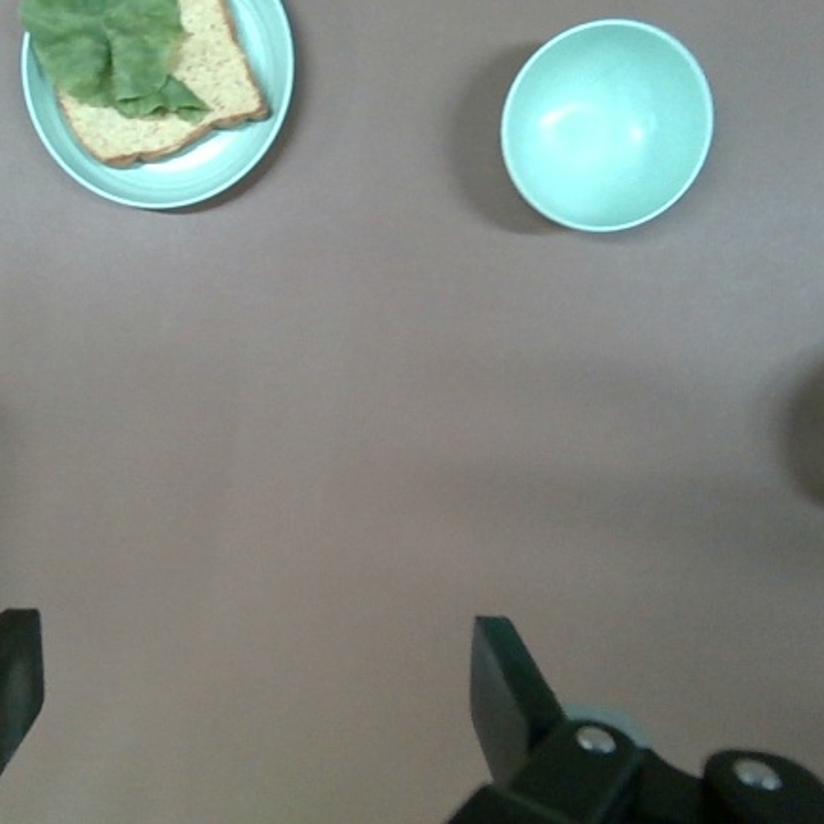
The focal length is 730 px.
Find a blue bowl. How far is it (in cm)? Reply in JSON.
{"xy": [606, 134], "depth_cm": 52.0}
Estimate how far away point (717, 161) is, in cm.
52.4
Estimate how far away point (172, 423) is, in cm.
58.7
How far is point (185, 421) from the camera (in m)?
0.586
